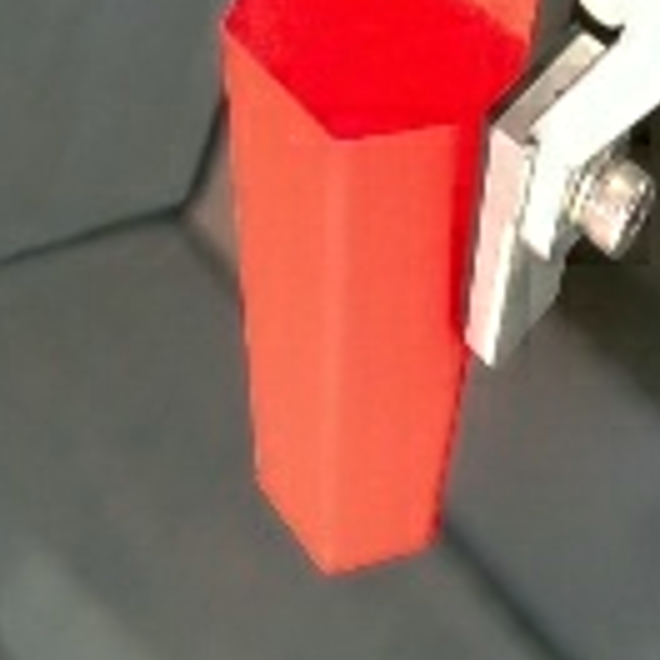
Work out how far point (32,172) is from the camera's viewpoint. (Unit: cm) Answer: 49.5
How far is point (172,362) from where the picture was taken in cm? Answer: 47.8
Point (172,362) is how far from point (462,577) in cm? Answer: 19.7
